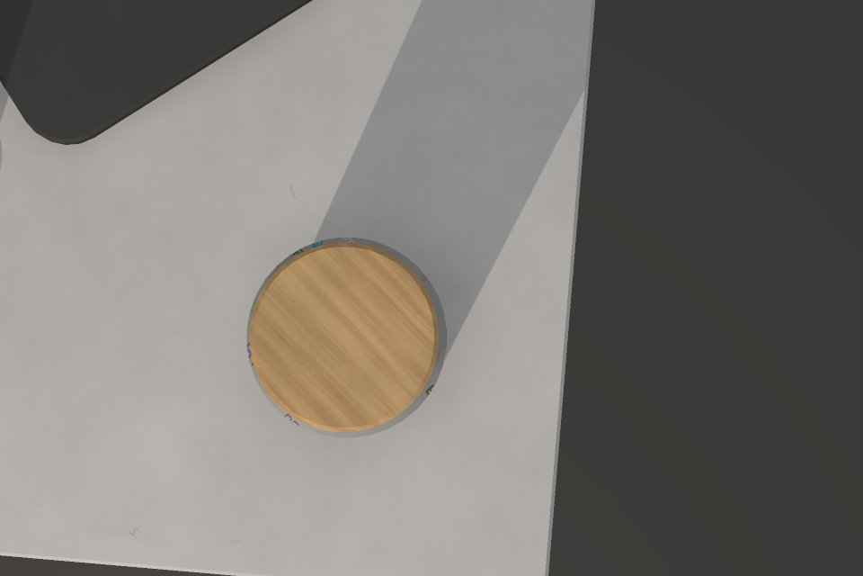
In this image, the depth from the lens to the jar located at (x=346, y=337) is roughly 64.0 cm.
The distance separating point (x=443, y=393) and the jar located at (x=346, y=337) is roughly 16.1 cm.
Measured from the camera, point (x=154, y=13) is 79.0 cm away.
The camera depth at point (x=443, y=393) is 79.1 cm.
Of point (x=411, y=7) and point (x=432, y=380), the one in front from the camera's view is point (x=432, y=380).
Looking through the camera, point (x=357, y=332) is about 64.0 cm away.
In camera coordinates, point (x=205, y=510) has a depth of 78.9 cm.
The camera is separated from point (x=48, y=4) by 79.0 cm.
